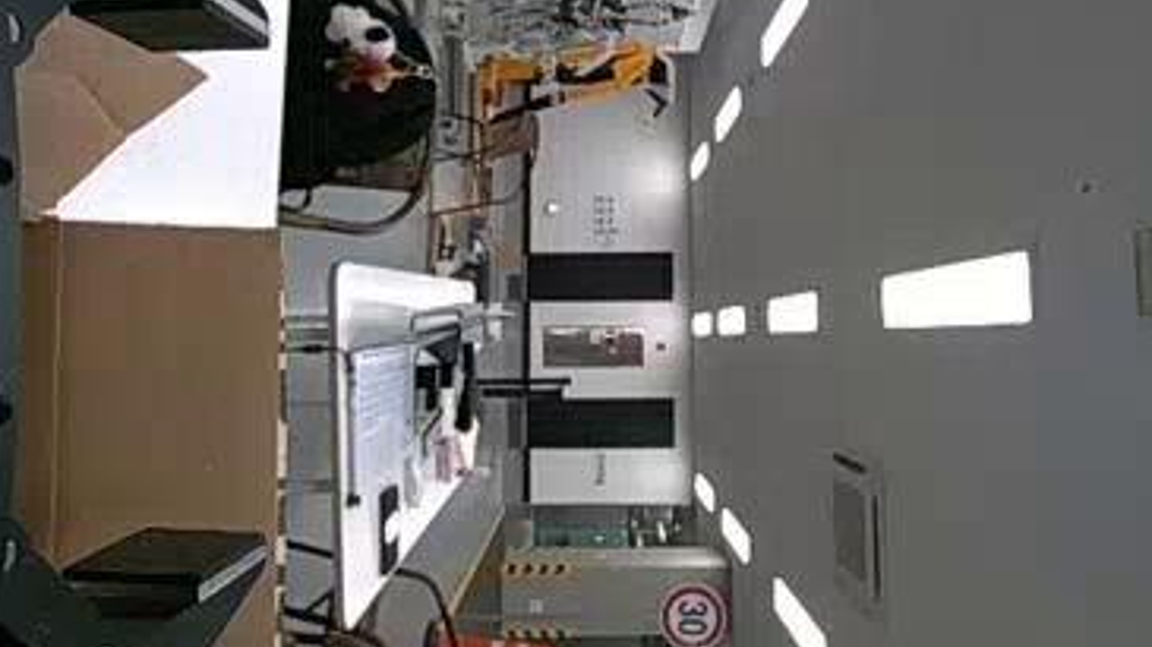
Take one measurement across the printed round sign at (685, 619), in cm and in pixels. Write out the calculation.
True size ≈ 45.8 cm
Edge pixels: (660, 626), (724, 610)
Apparent size = √((724 − 660)² + (626 − 610)²) = 66 px
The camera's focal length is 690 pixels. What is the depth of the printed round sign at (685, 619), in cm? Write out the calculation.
Depth = focal length × true size / apparent size = 690 × 45.8 / 66 = 478.8 cm
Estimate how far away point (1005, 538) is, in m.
2.65
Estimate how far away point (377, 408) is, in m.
1.23
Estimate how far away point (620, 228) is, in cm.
920.0
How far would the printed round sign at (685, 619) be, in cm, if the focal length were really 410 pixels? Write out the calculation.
Depth = focal length × true size / apparent size = 410 × 45.8 / 66 = 284.5 cm
